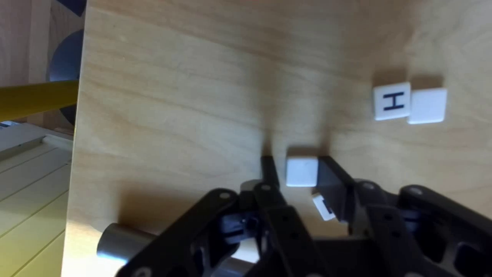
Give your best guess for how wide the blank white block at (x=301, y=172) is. 0.7 inches
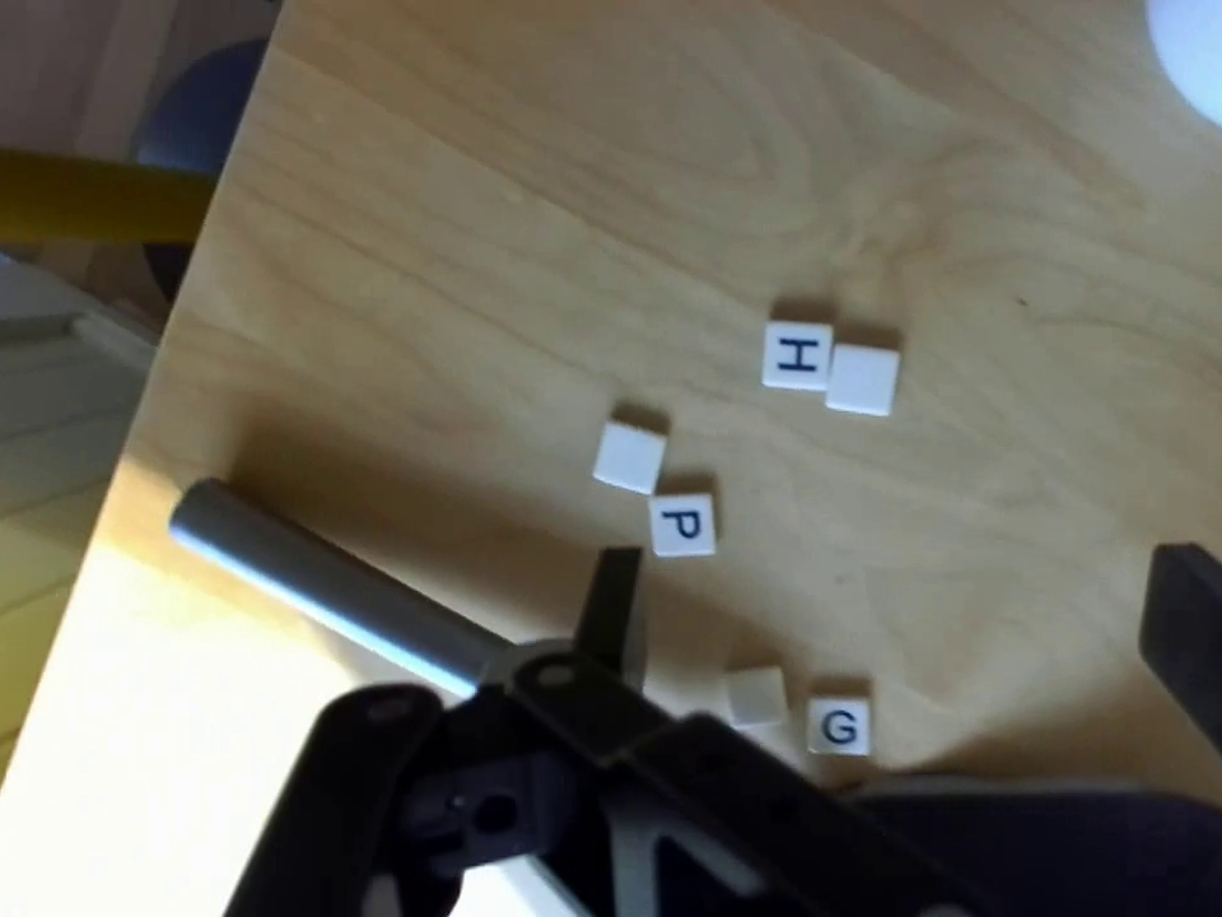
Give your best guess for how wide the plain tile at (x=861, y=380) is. 0.8 inches
